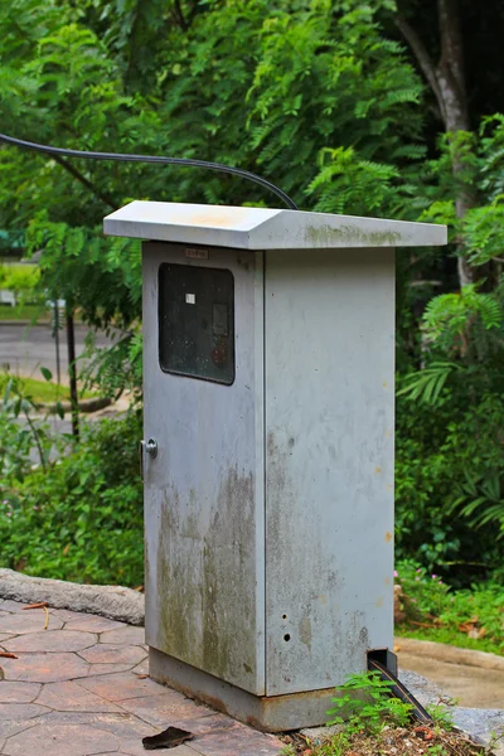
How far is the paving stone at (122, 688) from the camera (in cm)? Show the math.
Opposite edges: (79, 683), (165, 692)
True span ~ 36.2 cm
Span in the image = sqrt((165 - 79)**2 + (692 - 683)**2) = 86 px
Focal length ~ 2280 px
Distance from the camera = focal length * true span / span in the image = 2280 * 36.2 / 86 = 959.7 cm
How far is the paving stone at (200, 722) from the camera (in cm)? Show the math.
Opposite edges: (162, 729), (230, 717)
True span ~ 26.2 cm
Span in the image = sqrt((230 - 162)**2 + (729 - 717)**2) = 69 px
Distance from the camera = focal length * true span / span in the image = 2280 * 26.2 / 69 = 865.7 cm
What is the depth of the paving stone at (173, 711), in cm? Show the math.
Opposite edges: (122, 704), (212, 713)
True span ~ 35.8 cm
Span in the image = sqrt((212 - 122)**2 + (713 - 704)**2) = 90 px
Distance from the camera = focal length * true span / span in the image = 2280 * 35.8 / 90 = 906.9 cm
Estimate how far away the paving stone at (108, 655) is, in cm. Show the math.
Opposite edges: (78, 654), (147, 653)
True span ~ 31.0 cm
Span in the image = sqrt((147 - 78)**2 + (654 - 653)**2) = 69 px
Distance from the camera = focal length * true span / span in the image = 2280 * 31.0 / 69 = 1024.3 cm
